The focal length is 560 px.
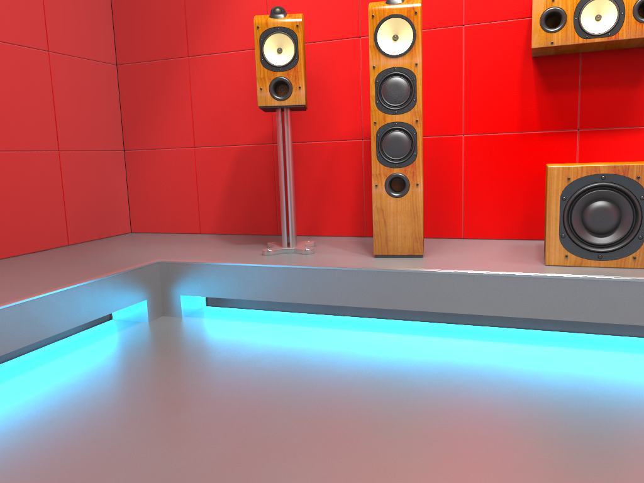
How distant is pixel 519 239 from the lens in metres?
2.64

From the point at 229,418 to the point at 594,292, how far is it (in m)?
1.23

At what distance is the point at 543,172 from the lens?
101 inches

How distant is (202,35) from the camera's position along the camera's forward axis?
10.1ft

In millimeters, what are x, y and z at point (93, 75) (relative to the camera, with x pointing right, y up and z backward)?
(-1281, 932, -3125)

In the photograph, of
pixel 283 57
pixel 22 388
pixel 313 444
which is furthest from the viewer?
pixel 283 57

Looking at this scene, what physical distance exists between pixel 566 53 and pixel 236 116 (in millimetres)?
1670

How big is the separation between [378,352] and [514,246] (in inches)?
36.3

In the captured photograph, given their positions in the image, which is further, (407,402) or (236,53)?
(236,53)

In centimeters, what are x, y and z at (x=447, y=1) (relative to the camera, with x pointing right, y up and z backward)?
(58, 111, -259)

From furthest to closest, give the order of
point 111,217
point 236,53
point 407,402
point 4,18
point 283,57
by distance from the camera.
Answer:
1. point 111,217
2. point 236,53
3. point 4,18
4. point 283,57
5. point 407,402

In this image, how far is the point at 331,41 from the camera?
281 cm

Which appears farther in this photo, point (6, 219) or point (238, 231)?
point (238, 231)

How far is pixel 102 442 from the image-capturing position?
1363 mm

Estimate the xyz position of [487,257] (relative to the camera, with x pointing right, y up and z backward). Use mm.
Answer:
(661, -64, -2233)

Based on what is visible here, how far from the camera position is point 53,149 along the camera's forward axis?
288 centimetres

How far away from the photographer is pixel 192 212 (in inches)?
128

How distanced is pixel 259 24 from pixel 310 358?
139 cm

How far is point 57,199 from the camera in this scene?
2909 mm

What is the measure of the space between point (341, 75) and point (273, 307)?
122 centimetres

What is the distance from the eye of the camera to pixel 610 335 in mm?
2006

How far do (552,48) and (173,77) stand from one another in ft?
6.55

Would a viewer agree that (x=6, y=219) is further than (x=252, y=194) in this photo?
No
